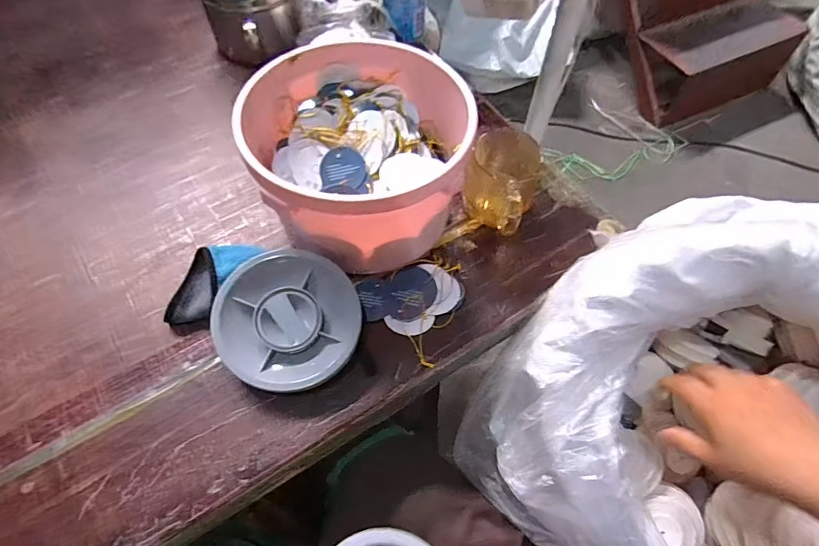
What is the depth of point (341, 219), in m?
0.426
